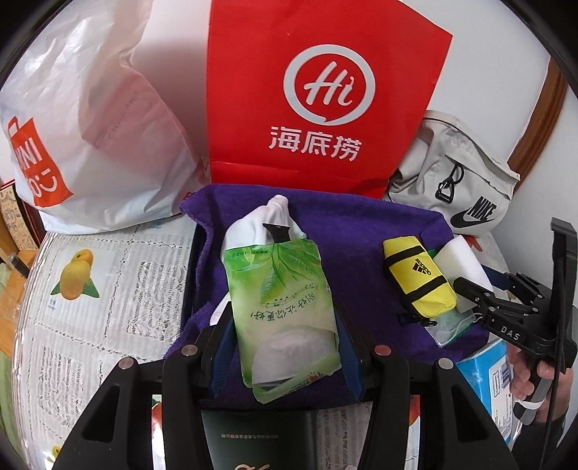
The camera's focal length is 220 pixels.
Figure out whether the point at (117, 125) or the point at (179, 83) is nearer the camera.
The point at (117, 125)
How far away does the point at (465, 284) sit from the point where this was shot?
About 177 mm
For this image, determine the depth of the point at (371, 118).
About 183 mm
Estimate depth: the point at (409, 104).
About 165 mm
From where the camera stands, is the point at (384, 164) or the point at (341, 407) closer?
The point at (341, 407)
